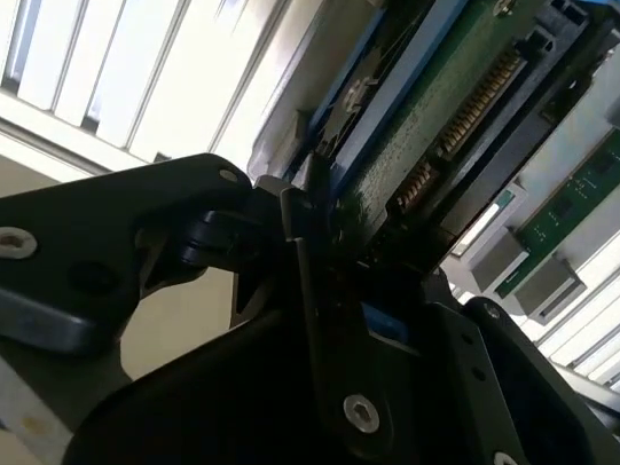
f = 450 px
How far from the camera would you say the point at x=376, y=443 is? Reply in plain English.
I'd say 62 mm.

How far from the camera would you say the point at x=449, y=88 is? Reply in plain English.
I'd say 99 mm.

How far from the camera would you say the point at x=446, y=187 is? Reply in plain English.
I'd say 99 mm.

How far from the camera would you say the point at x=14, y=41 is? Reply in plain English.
I'd say 219 mm.

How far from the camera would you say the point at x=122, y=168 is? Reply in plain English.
I'd say 252 mm.

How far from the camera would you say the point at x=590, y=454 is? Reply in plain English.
I'd say 79 mm.

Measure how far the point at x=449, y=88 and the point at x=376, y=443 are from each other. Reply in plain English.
75 mm or so.

